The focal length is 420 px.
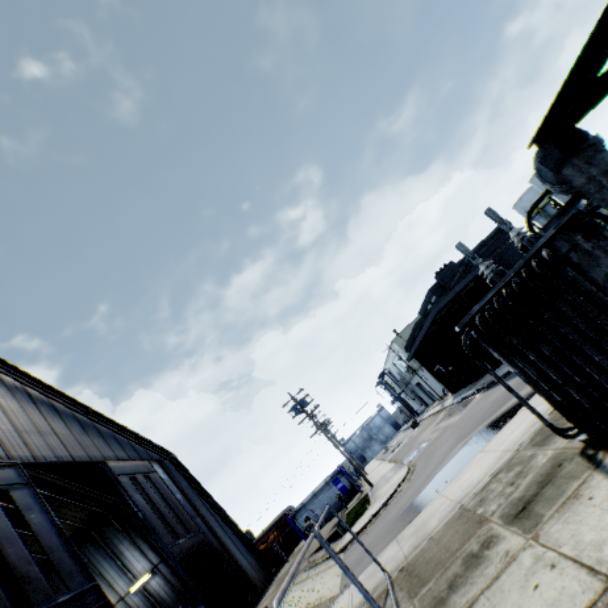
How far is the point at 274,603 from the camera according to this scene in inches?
130

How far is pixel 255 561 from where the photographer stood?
1070 inches

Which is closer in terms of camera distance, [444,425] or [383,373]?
[444,425]

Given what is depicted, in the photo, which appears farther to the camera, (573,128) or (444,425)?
(444,425)

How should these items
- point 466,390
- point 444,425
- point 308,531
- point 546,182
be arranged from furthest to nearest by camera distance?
point 466,390 → point 308,531 → point 444,425 → point 546,182

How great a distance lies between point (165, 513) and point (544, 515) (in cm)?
2103

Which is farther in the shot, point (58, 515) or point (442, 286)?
point (442, 286)

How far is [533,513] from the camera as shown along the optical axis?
6.25 m

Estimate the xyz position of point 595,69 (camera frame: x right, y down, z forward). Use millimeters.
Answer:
(2525, -2002, 3687)

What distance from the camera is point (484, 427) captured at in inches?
646

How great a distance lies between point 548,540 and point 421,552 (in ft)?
15.0

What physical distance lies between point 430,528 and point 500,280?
6.79 meters

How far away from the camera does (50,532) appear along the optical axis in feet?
47.4

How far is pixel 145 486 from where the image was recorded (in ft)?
74.3

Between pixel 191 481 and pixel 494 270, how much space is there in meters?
27.6

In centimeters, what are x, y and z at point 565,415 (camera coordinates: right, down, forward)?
(451, 193, 688)

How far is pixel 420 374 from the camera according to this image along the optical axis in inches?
2253

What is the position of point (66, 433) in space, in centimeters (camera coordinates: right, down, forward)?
(-1159, 648, 2084)

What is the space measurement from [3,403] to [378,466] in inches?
1442

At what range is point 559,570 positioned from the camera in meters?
4.55

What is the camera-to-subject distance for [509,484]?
8.14m

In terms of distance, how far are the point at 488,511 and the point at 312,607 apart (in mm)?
8312

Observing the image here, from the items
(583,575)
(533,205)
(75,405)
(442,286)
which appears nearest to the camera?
(583,575)
